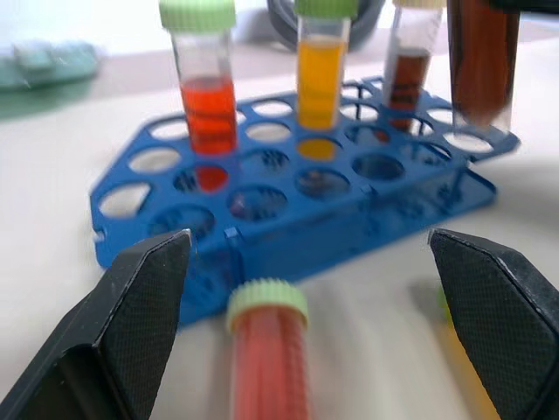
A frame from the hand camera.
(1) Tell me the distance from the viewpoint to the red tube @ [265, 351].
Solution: 12.3 centimetres, roughly.
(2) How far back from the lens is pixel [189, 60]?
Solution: 16.3 centimetres from the camera.
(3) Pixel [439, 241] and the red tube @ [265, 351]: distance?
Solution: I get 7.0 centimetres.
